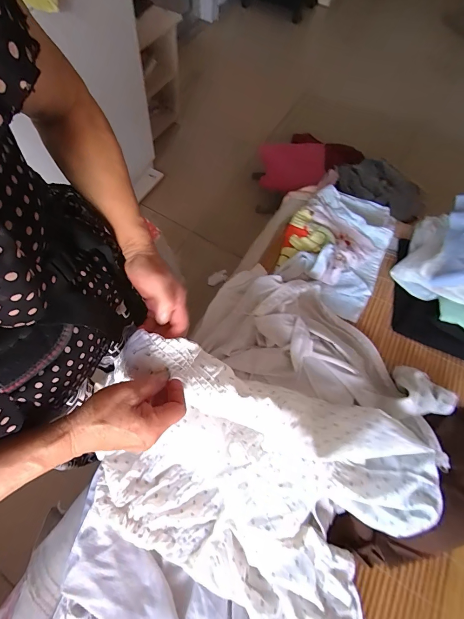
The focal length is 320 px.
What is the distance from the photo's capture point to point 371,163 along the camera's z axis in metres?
1.470

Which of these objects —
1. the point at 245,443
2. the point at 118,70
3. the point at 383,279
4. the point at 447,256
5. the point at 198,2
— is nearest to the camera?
the point at 245,443

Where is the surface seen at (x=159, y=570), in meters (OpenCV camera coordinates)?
(-0.111, 0.367, 0.489)

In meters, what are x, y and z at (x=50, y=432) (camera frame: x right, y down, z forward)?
(-0.160, 0.104, 0.271)

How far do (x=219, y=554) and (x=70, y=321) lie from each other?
1.323 feet

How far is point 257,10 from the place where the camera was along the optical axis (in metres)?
1.998

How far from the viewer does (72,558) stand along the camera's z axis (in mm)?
465

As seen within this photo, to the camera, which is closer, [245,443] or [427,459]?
[245,443]

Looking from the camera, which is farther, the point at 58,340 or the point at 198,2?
the point at 198,2

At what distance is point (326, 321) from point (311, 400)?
0.191 meters

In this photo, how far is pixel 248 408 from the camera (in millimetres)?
404

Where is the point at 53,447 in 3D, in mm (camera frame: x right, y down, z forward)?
(-154, 115, 267)

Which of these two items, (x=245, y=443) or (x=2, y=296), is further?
(x=245, y=443)

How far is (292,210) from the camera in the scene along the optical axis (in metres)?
0.802

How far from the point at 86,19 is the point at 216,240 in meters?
0.800

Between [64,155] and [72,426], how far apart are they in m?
0.267

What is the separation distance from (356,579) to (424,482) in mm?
168

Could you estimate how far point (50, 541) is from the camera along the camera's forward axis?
50.3 cm

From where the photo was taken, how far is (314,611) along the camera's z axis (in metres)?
0.488

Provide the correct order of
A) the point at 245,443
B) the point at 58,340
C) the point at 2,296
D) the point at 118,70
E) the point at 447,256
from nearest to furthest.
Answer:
the point at 2,296
the point at 58,340
the point at 245,443
the point at 447,256
the point at 118,70

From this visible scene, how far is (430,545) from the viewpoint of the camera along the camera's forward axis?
538 millimetres

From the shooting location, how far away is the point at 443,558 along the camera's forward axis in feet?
1.827

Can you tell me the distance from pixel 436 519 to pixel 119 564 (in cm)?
44.4
